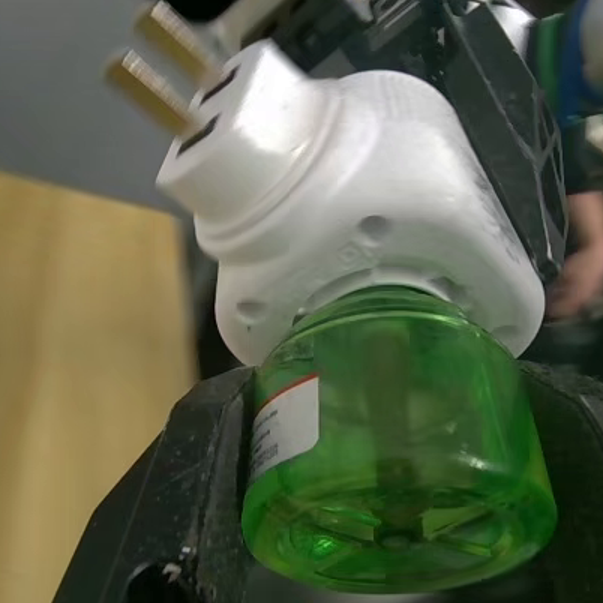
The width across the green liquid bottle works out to 0.036 meters.
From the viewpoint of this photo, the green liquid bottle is 0.067 meters away.
